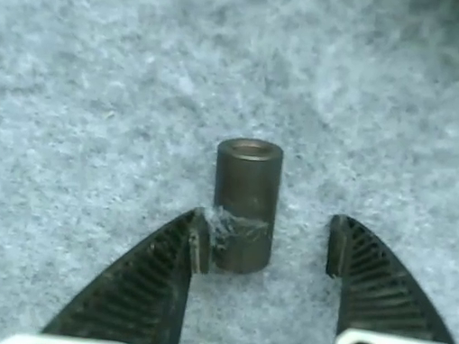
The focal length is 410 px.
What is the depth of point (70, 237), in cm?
13.4
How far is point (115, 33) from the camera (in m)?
0.11
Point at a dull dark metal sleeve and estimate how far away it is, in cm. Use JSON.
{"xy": [248, 165], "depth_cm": 9.8}
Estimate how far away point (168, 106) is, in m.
0.12
